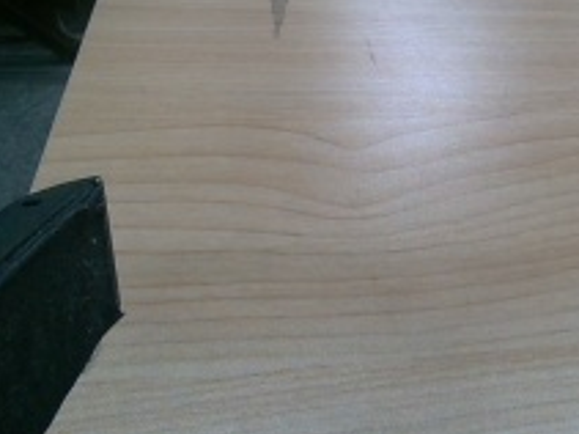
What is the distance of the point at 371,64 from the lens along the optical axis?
0.806ft

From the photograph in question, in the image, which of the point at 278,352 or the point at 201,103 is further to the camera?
the point at 201,103

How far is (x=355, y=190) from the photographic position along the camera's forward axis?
0.198m

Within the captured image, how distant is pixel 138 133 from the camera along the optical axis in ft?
0.720

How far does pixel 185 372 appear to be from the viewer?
157mm

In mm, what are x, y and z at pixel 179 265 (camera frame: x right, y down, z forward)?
(-32, 14, 180)

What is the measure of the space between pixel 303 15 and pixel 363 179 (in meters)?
0.109

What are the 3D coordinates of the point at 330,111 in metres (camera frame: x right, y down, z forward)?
(0.016, -0.040, 0.225)

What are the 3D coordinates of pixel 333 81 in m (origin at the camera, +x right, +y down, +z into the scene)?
(0.018, -0.055, 0.238)

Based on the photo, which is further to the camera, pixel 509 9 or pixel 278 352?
pixel 509 9

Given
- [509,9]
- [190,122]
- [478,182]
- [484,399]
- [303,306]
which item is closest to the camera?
[484,399]

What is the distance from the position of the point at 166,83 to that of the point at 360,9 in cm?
10.1

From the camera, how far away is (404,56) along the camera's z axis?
9.78 inches

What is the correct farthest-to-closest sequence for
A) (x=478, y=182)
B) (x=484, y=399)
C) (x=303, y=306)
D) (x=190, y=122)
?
(x=190, y=122) > (x=478, y=182) > (x=303, y=306) > (x=484, y=399)

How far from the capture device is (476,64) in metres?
0.245

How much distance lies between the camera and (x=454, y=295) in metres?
0.169

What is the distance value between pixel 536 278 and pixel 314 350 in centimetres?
7.0

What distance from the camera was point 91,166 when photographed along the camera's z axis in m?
0.209

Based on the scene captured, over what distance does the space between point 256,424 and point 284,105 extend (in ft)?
0.404

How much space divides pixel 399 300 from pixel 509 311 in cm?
3.1

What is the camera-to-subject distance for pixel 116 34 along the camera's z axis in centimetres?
26.2

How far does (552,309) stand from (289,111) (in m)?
0.117

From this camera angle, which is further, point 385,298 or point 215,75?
point 215,75
